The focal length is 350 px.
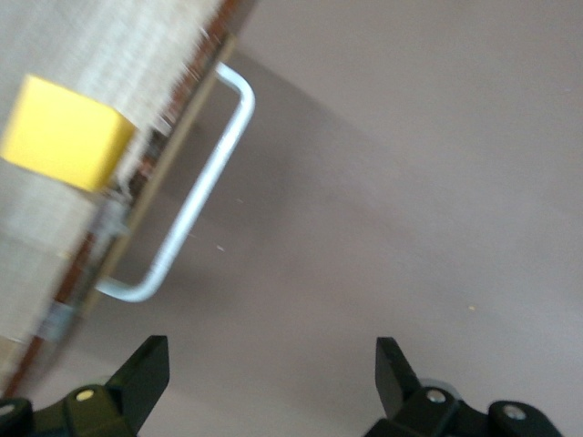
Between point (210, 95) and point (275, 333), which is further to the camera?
point (275, 333)

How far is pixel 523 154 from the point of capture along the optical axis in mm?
435

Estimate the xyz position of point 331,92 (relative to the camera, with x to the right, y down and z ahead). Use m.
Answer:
(0.041, -0.144, 0.390)

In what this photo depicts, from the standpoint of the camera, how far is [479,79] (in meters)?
0.420

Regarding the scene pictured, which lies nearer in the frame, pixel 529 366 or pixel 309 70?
pixel 309 70

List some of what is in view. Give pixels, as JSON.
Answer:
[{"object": "handle", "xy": [187, 219]}]

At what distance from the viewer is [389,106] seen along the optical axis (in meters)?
0.403

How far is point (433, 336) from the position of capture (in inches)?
16.81

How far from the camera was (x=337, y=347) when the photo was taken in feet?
1.335

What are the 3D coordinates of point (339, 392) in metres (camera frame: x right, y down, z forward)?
(0.052, 0.199, 0.410)

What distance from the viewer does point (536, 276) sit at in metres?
0.448

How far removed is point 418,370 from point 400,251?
14.9cm

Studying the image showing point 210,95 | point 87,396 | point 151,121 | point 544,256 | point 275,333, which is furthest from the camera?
point 544,256

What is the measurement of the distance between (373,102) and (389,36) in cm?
7.7

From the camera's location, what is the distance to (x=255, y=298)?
15.27 inches

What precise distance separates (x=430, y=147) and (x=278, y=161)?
181mm

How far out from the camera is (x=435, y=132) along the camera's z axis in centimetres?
41.4

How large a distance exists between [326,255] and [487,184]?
219 millimetres
